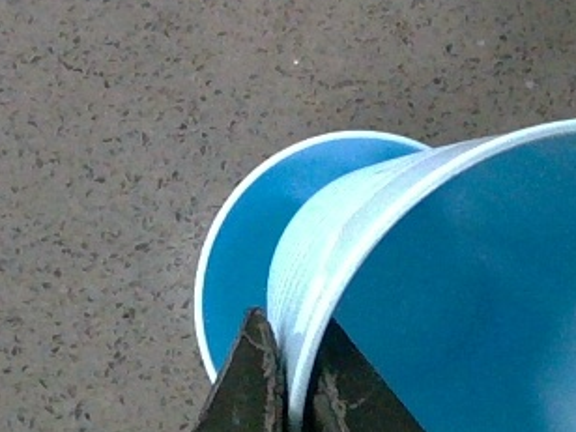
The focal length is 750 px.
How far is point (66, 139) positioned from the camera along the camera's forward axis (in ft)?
0.761

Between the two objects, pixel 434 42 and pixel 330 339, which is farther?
pixel 434 42

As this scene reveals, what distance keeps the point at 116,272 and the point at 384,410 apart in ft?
0.544

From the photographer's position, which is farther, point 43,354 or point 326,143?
point 43,354

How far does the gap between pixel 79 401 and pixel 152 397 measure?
22 mm

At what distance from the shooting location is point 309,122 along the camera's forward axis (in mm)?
250

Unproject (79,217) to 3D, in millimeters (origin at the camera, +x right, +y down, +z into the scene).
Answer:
(-66, 1, 232)

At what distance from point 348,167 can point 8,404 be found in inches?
5.17

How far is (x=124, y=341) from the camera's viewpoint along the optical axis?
0.233 m

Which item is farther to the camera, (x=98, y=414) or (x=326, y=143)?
(x=98, y=414)

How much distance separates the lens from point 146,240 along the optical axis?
0.236 m

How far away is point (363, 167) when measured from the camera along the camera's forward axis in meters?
0.170

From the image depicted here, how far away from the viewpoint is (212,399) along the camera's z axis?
8.1 cm

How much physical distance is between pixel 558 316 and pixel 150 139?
0.137 m

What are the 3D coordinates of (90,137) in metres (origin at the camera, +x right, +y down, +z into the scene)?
(-0.063, -0.025, 0.234)

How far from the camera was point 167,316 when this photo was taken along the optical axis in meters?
0.237

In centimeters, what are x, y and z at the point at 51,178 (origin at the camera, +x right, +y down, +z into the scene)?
(-7.5, -1.2, 23.0)

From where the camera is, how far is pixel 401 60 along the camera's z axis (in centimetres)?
25.9

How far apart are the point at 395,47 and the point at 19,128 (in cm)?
12.9

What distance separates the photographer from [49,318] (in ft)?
0.748

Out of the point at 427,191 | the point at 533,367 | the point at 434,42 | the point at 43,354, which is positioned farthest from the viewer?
the point at 434,42

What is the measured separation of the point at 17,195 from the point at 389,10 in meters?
0.140

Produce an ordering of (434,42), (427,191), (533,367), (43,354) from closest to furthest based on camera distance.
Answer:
1. (427,191)
2. (533,367)
3. (43,354)
4. (434,42)
